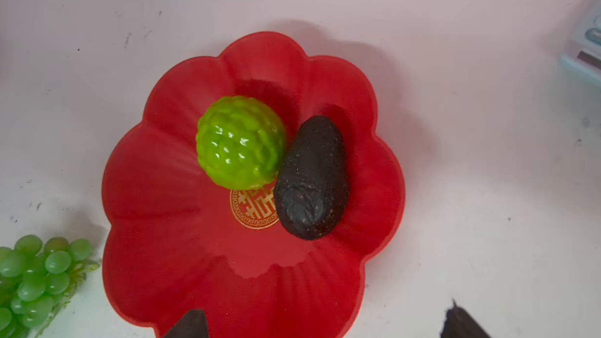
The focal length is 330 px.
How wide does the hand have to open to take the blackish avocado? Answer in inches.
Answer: 2.2 in.
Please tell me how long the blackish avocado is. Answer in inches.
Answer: 3.6 in.
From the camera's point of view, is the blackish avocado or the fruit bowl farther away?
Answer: The fruit bowl.
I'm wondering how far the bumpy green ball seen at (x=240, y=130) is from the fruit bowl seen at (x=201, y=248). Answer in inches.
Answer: 4.6 in.
